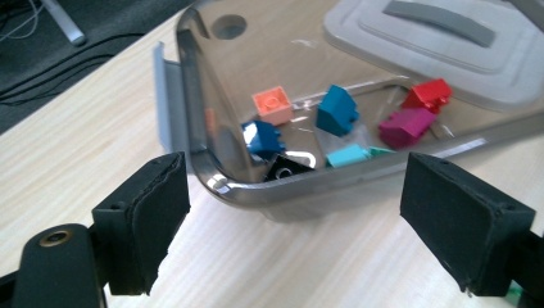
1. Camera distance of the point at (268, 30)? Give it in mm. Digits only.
360
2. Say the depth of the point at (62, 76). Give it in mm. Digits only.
1254
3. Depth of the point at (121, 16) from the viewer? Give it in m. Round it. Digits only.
1.42
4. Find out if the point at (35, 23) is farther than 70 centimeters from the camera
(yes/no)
Yes.
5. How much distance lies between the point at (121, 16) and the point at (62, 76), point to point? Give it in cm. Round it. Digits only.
43
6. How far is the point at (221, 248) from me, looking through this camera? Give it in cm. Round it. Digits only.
24
